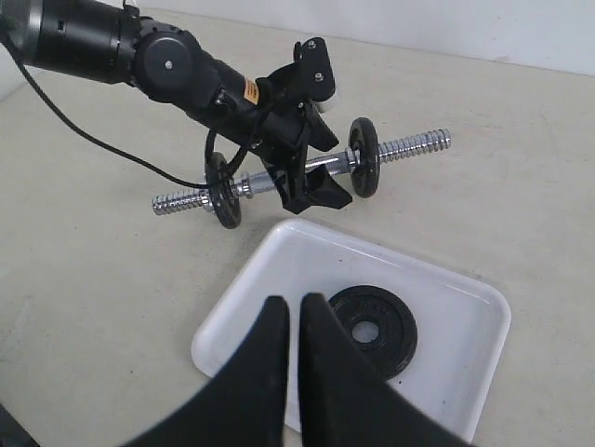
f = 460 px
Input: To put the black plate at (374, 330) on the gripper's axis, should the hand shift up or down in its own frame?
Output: Move down.
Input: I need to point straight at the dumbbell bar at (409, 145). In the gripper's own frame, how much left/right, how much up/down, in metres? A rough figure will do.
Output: Go 0.13 metres right and 0.05 metres down.
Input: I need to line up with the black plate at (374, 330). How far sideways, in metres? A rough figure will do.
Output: Roughly 0.08 metres right.
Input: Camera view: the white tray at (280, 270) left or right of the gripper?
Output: left
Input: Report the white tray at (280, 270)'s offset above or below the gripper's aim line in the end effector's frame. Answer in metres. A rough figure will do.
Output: Move the gripper 0.17 metres down.
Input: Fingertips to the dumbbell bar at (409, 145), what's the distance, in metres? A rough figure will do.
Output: The dumbbell bar at (409, 145) is 0.43 metres away.
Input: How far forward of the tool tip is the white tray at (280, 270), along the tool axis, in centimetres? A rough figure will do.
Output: Around 35 centimetres to go.
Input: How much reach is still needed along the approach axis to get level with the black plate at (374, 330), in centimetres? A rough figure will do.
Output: Looks like 26 centimetres.
